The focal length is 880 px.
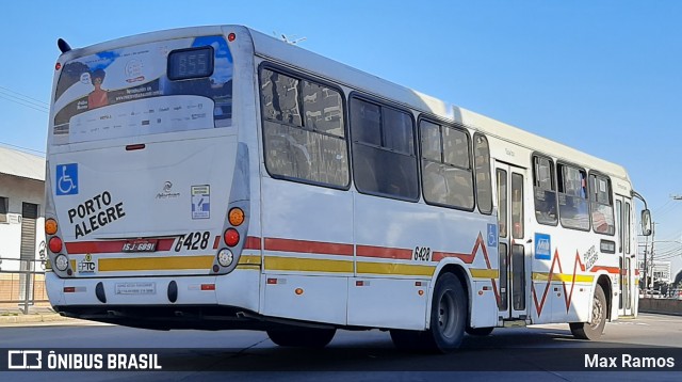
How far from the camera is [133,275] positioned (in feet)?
29.1

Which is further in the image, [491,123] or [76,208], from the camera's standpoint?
[491,123]

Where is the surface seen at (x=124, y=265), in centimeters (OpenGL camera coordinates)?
(-221, -75, -896)

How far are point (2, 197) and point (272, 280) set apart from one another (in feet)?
65.6

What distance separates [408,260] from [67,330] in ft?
30.6

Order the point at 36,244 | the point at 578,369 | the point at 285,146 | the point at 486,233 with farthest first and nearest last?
the point at 36,244 > the point at 486,233 > the point at 578,369 > the point at 285,146

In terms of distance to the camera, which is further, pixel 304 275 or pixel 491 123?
pixel 491 123

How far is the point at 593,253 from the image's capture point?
16266mm

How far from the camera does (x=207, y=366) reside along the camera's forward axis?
10.2m

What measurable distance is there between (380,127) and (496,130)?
11.4ft

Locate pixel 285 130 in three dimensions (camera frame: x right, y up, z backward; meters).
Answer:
(-0.58, 0.62, -9.04)

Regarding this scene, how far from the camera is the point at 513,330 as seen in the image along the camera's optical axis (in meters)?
19.4

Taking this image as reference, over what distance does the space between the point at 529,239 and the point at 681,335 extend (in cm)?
711

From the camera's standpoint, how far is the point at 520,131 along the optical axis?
47.2ft

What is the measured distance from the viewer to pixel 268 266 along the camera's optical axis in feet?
28.2

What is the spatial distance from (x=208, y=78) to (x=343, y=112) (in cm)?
179

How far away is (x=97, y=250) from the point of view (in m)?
9.16

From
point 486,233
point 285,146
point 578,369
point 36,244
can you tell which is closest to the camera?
point 285,146

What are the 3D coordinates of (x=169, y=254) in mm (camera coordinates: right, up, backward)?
(-1701, -631, -8742)

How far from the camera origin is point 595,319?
16438 millimetres

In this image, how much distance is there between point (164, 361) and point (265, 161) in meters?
3.43

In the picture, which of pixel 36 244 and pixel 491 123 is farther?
pixel 36 244

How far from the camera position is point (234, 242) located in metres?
8.43
